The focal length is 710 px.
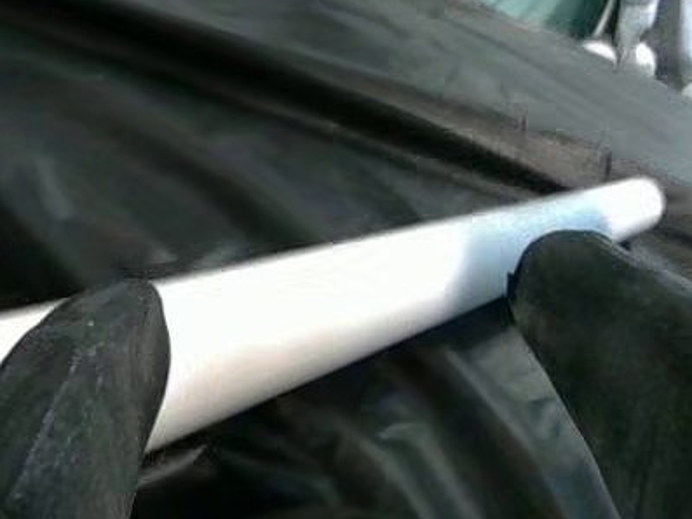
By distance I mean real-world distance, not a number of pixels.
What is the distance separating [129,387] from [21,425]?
0.067 ft

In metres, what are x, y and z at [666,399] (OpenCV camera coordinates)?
(0.032, 0.014, 0.074)

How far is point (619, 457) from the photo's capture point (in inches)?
3.23

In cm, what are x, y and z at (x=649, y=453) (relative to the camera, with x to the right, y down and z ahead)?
(3.1, 2.0, 7.7)

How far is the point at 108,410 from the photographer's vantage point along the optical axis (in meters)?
0.075

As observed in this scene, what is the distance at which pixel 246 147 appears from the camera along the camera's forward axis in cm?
29.1

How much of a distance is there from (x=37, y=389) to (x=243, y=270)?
0.075 meters

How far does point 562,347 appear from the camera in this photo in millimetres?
95

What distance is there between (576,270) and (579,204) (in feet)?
0.519

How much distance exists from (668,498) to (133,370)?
2.30 inches

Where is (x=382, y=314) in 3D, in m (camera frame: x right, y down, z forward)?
(0.008, 0.012, 0.153)

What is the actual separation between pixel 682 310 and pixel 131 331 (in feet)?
0.200

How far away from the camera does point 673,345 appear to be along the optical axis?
74 mm

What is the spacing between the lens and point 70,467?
6.5 centimetres

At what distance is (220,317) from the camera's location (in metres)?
0.125

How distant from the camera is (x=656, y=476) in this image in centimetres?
7.5

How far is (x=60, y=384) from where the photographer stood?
0.067 m
